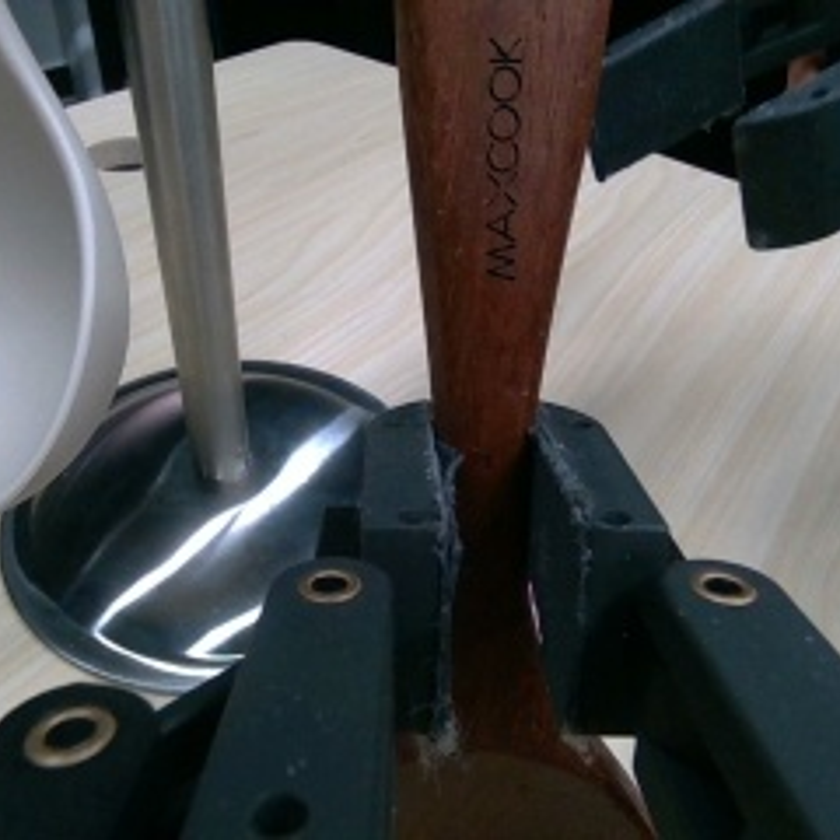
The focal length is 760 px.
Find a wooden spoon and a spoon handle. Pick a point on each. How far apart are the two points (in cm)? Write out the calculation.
Wooden spoon: pixel (498, 57), depth ≈ 7.1 cm
Spoon handle: pixel (169, 43), depth ≈ 15.8 cm
Offset in the image plane ≈ 7.4 cm
Depth offset = 15.8 − 7.1 = 8.7 cm
Distance = √(offset in the image plane² + depth offset²) = √(7.4² + 8.7²) = 11.4 cm
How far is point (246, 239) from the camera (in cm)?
40.1
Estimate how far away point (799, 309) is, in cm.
39.3
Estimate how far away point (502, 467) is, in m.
0.090
